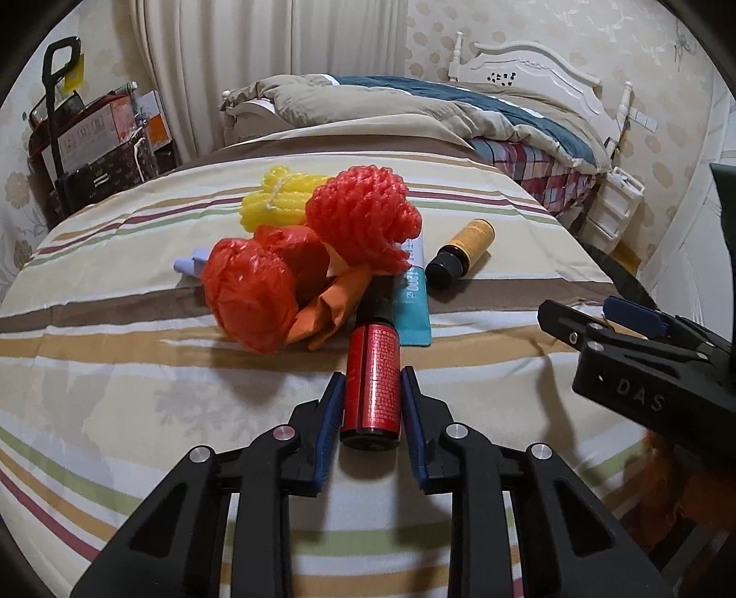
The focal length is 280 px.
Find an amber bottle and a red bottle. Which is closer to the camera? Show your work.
Amber bottle: at (462, 253), depth ~ 16.6 cm
Red bottle: at (372, 373), depth ~ 11.0 cm
Compare the depths: 11.0 < 16.6
Answer: red bottle
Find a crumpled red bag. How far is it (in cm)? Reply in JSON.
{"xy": [250, 299], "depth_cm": 10.4}
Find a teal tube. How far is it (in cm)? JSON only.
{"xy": [414, 299], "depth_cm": 15.6}
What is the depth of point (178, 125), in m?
1.156
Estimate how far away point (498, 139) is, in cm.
53.8
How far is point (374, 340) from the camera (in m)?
0.121
